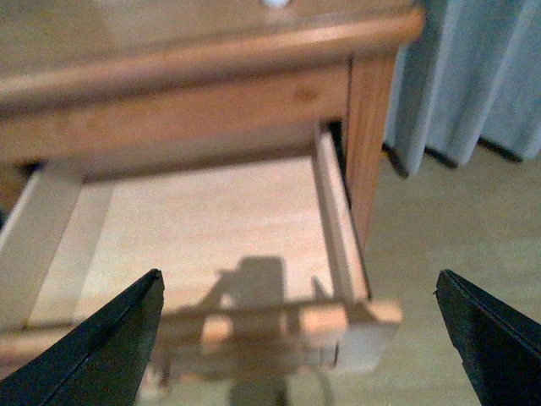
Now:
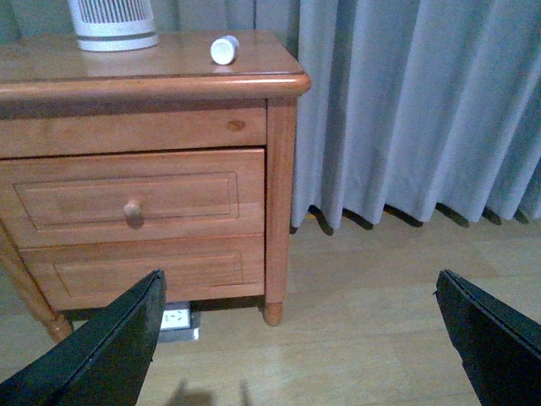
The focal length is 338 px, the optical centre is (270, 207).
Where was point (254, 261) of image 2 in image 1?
hidden
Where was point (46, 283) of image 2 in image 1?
hidden
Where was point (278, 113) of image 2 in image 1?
[367, 73]
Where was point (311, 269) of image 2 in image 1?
[385, 222]
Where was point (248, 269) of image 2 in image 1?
hidden
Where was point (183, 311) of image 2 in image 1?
hidden
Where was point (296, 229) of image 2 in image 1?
hidden
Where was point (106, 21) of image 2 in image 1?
out of view
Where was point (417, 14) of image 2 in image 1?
out of view
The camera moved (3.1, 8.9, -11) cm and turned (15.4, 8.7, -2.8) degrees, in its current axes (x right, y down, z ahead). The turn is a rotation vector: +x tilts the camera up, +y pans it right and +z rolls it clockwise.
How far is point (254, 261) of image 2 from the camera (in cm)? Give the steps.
Match in image 1: hidden, so can't triangulate
Depth: about 58.0 cm
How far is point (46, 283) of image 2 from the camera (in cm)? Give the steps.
Match in image 1: hidden, so can't triangulate
Depth: about 55.6 cm
